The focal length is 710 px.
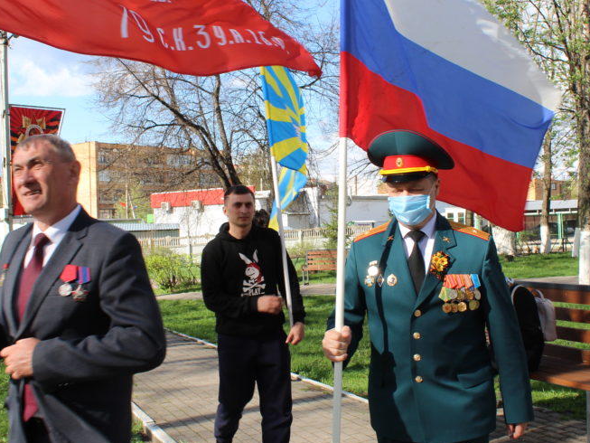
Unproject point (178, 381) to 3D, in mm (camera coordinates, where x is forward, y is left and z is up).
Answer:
(8083, 1308, -1799)

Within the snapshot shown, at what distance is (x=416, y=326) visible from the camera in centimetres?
310

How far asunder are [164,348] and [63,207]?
2.15 ft

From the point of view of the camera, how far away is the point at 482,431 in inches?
118

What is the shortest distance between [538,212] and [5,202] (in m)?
58.5

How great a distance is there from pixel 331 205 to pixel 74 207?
2965cm

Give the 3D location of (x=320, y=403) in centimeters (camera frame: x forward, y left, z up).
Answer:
(687, -24, -174)

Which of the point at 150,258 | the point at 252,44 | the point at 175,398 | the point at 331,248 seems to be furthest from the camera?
the point at 331,248

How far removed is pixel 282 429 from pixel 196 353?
5.22m

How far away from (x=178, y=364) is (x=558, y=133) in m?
11.7

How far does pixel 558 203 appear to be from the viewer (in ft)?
240

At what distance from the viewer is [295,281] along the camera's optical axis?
5.30 metres

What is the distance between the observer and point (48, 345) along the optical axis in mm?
2404

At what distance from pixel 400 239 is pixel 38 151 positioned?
1.60 meters

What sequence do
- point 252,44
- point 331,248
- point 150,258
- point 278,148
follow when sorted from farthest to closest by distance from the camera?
point 331,248, point 150,258, point 278,148, point 252,44

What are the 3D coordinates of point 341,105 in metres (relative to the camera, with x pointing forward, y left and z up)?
(3.58, -0.23, 0.59)

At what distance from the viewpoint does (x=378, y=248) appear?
3.31 m

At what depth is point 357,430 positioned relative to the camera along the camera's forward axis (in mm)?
5909

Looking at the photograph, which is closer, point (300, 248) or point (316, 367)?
point (316, 367)

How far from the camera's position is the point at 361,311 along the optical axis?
3.42 meters

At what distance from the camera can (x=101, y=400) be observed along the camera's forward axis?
2.58m

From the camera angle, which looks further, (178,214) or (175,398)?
(178,214)

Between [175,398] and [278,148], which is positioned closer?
[278,148]
